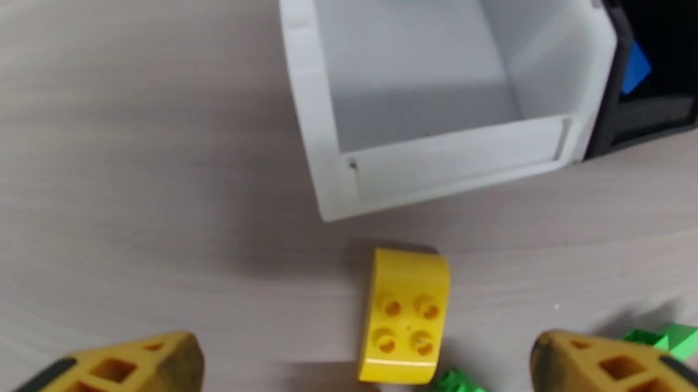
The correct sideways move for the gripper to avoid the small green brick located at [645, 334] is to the left.
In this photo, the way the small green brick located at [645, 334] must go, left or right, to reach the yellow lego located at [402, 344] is left.
